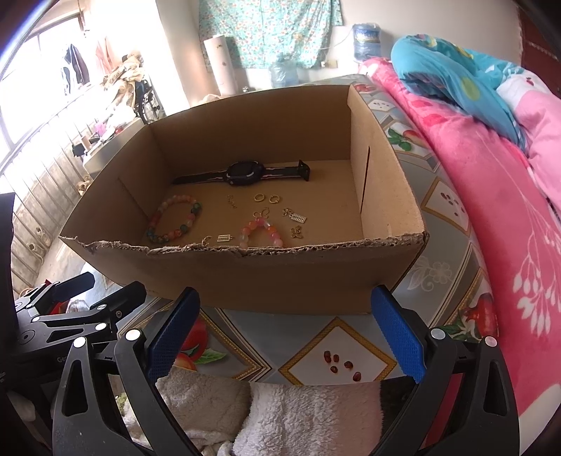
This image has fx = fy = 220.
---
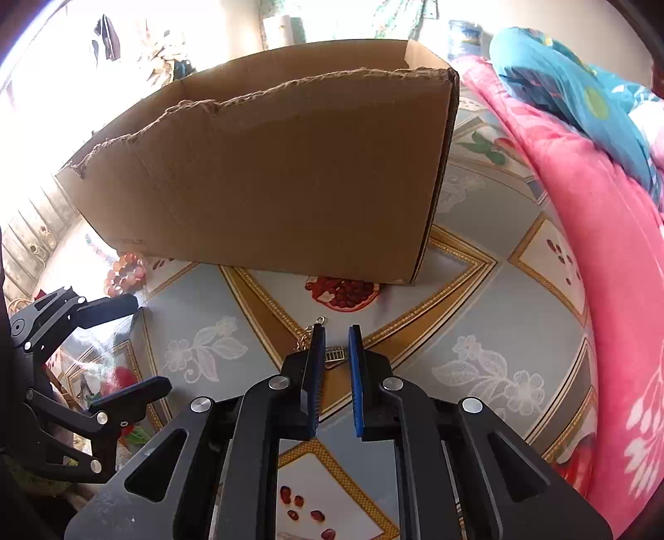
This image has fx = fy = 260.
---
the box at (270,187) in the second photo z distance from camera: 12 cm
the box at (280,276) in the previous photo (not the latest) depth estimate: 11 cm
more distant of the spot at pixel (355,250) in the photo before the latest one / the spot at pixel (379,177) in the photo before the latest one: The spot at pixel (379,177) in the photo before the latest one
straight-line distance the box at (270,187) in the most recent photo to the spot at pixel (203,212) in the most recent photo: 6 cm
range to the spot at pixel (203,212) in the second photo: 14 cm
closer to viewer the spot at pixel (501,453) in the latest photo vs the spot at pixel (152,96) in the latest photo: The spot at pixel (501,453) in the latest photo
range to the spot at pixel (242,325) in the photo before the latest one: 17 cm
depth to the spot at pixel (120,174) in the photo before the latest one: 22 cm
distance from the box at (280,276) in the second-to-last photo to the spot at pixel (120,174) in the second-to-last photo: 26 cm
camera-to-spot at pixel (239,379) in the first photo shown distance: 15 cm
